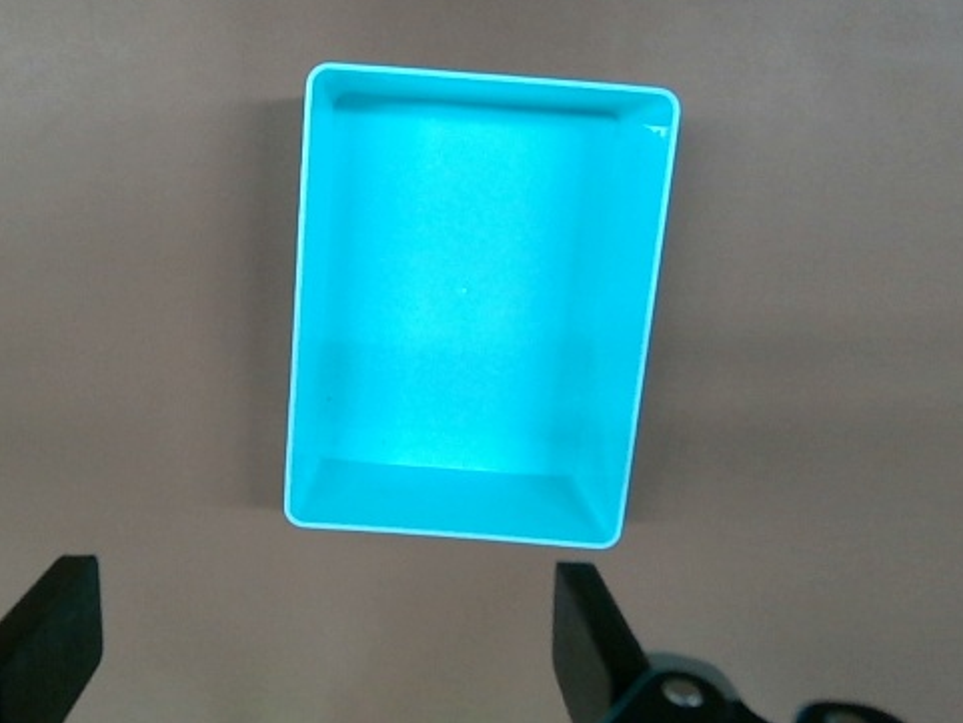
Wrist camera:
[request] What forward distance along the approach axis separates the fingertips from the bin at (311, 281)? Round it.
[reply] 41 centimetres.
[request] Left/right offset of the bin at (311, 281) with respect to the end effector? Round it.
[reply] Left 4 centimetres.
